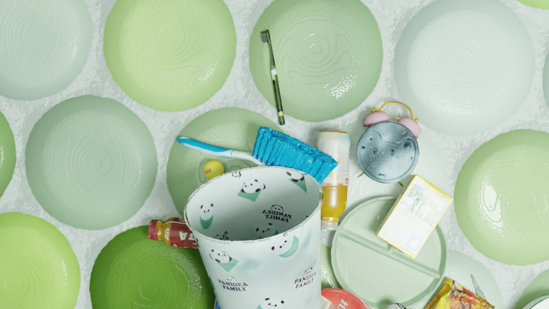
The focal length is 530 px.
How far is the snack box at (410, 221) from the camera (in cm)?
101.8
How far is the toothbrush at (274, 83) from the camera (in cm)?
104.1
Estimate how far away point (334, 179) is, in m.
0.991
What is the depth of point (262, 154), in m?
0.975
